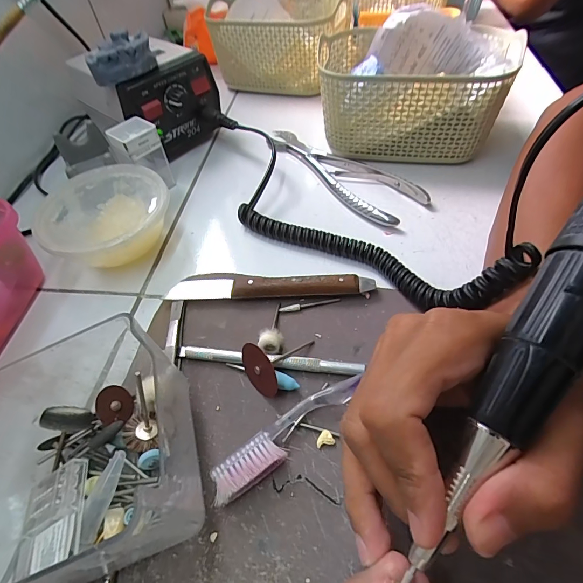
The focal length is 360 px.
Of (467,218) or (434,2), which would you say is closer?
(467,218)

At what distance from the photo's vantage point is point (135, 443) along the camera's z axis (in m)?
0.184

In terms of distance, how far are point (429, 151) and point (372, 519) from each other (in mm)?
312

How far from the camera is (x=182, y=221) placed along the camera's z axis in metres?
0.331

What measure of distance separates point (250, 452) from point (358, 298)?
127 mm

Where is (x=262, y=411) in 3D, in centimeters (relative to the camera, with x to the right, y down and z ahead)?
(-1.7, 7.2, 21.5)

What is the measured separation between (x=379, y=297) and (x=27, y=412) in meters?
0.225

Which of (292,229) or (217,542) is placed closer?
(217,542)

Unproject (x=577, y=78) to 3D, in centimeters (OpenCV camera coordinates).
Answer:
(62.5, -46.5, 78.5)

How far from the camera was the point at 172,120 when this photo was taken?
37.1 centimetres

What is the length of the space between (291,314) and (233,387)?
0.064 metres

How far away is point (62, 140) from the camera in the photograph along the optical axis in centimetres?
37.5

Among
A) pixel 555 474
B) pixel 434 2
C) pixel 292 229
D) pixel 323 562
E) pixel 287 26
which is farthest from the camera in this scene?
pixel 434 2

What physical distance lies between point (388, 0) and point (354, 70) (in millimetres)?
154

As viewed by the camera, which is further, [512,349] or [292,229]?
[292,229]

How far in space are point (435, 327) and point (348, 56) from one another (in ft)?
1.183

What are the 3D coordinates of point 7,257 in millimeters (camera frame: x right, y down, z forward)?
(-211, -25, 268)

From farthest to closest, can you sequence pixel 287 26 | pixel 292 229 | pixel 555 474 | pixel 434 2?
pixel 434 2, pixel 287 26, pixel 292 229, pixel 555 474

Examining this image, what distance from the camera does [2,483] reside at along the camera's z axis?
17.3 cm

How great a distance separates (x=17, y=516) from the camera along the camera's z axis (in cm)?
17.0

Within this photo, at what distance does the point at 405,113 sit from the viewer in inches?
12.32

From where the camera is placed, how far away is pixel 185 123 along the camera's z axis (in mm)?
384

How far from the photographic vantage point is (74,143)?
0.384 metres
